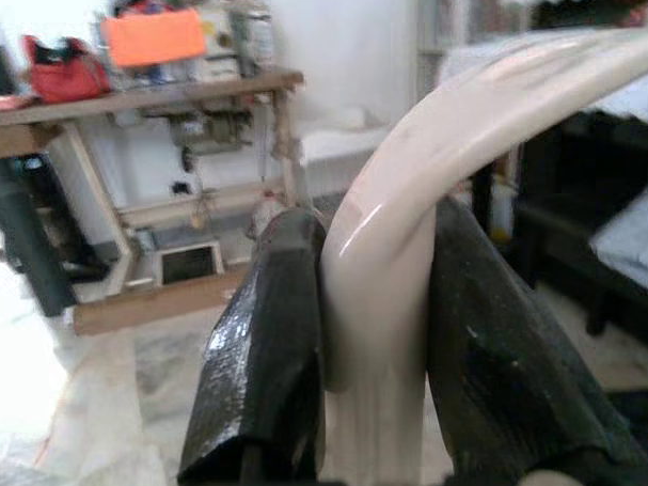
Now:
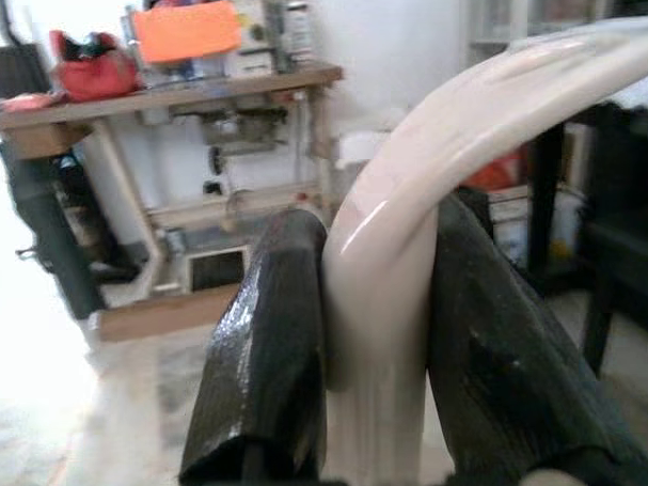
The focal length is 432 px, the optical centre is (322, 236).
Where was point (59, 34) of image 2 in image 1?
[27, 38]
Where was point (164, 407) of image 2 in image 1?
[143, 390]
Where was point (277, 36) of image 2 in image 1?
[241, 43]
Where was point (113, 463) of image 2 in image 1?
[97, 441]
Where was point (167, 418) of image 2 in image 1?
[146, 399]
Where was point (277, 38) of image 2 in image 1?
[241, 45]
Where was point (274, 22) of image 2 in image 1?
[239, 31]
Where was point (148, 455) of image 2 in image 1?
[131, 432]
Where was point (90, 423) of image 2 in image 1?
[70, 408]
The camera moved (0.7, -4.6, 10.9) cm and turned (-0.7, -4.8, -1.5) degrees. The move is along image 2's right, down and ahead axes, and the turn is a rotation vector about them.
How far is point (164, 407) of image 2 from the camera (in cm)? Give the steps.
In image 1: (143, 390)
Lens distortion: small
With the camera's turn undone = (143, 390) rotated by (0.7, 4.8, 1.5) degrees = (181, 375)
Shift in y = 375 − 407 = -32 px
Pixels from centre = 375 − 236 = 139 px
Depth = (focal length × move down − pixels from centre × move ahead) / shift = (432 × (-4.6) − 139 × 10.9) / (-32) = (-1987.2 − 1515.1) / (-32) = -3502.3 / (-32) = 109.4 cm
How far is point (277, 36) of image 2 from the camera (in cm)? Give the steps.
In image 1: (241, 43)
Lens distortion: small
With the camera's turn undone = (241, 43) rotated by (0.7, 4.8, 1.5) degrees = (283, 37)
Shift in x = 283 − 277 = 6 px, too small to triangulate
Depth ≈ 128.9 cm
